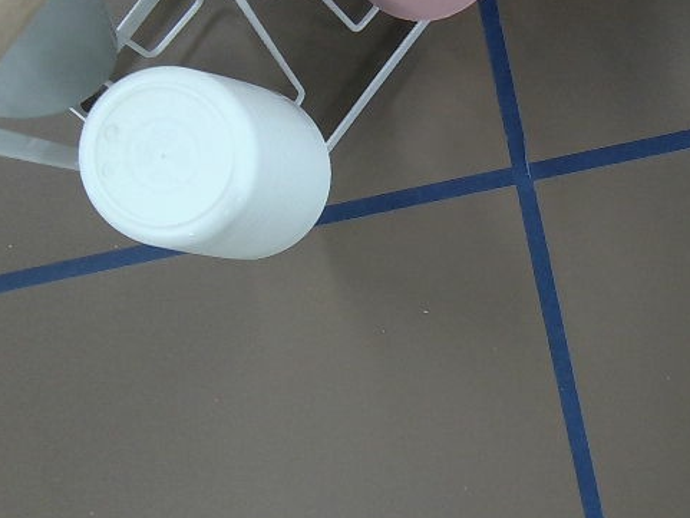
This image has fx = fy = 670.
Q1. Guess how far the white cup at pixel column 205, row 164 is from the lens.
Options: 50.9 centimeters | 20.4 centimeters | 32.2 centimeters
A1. 20.4 centimeters

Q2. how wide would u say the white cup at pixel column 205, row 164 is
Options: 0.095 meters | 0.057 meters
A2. 0.057 meters

